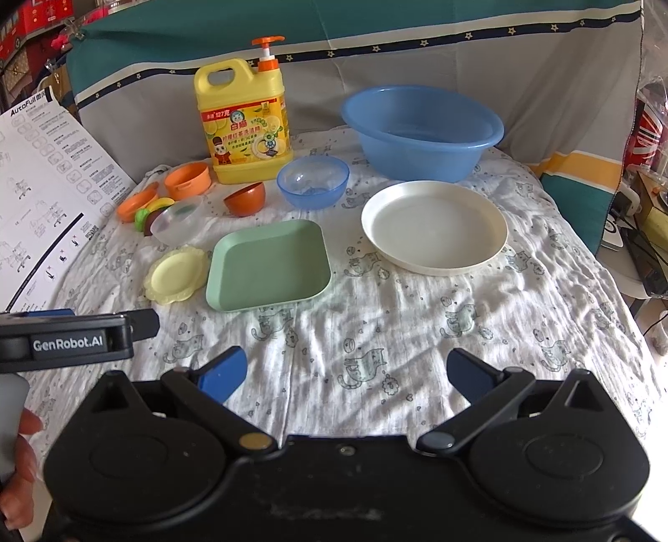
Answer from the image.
What is the distance between the surface at (549, 241) and the yellow detergent jug at (244, 120), measured point to point? Roughly is fine. Tell me briefly. I'd say 499 millimetres.
How far away from the viewer does the surface at (375, 296) sit? Roughly is fine. Tell me briefly. That's 323 millimetres.
The big blue basin at (422, 131) closer than the small red-brown bowl at (245, 198)? No.
Is the white round plate at (434, 225) farther from the camera than the blue bowl at (313, 181)? No.
what is distance of the yellow scalloped plate at (176, 273) to the camera
Roughly is fine. Tell me briefly. 364 millimetres from the camera.
Is the yellow detergent jug at (244, 120) in front of the green square plate at (269, 264), as seen from the camera? No.
How far is it from the small red-brown bowl at (245, 198) over to the white round plate at (434, 225)? Roughly is fine. Tell me briefly. Estimated: 262 millimetres.
How far into the scene is the surface at (515, 157), counting from the camera? Roughly is fine. Tell me briefly. It's 583 millimetres away.
